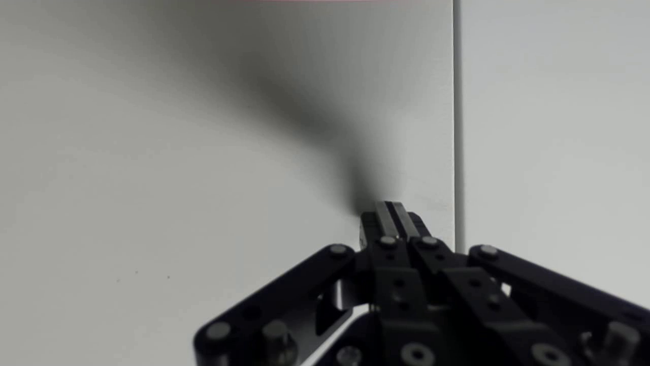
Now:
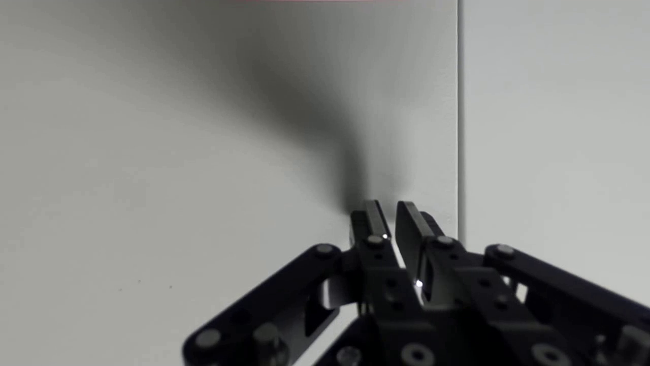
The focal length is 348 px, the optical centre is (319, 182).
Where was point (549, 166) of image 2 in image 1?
[548, 155]
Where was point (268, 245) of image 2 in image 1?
[266, 238]
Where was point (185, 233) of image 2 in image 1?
[182, 227]
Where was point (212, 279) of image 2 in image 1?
[210, 273]
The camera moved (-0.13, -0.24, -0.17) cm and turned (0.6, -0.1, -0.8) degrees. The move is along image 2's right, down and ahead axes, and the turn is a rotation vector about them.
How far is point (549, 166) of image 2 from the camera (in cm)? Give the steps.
Match in image 1: (548, 155)
Lens distortion: small
Without the rotation = (548, 155) rotated by (-0.6, 0.1, 0.8) degrees = (549, 162)
Parallax in y = 162 - 166 = -4 px, too small to triangulate
Estimated depth: about 20.4 cm
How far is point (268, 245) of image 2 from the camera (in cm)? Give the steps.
Match in image 1: (266, 238)
Lens distortion: small
Without the rotation = (266, 238) rotated by (-0.6, 0.1, 0.8) degrees = (266, 241)
Parallax in y = 241 - 245 = -4 px, too small to triangulate
Estimated depth: about 19.2 cm
